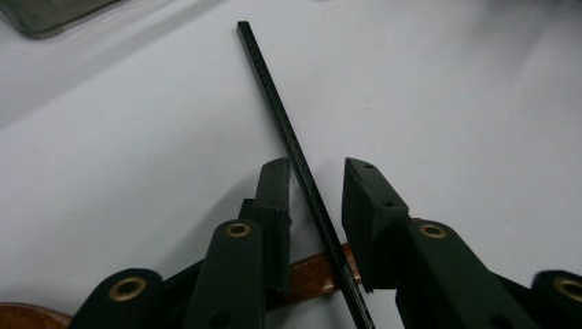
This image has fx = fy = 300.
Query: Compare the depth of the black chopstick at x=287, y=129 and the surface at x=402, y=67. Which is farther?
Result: The surface at x=402, y=67.
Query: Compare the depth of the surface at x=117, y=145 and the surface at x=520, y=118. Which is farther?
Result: The surface at x=520, y=118.
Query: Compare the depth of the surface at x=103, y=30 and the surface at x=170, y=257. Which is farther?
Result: The surface at x=103, y=30.
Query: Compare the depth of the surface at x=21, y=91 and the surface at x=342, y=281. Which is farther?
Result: The surface at x=21, y=91.
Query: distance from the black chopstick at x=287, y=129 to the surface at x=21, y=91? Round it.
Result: Approximately 11 cm.
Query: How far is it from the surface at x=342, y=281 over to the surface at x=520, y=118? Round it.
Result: Approximately 14 cm.
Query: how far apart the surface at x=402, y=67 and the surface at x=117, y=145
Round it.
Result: Approximately 15 cm.
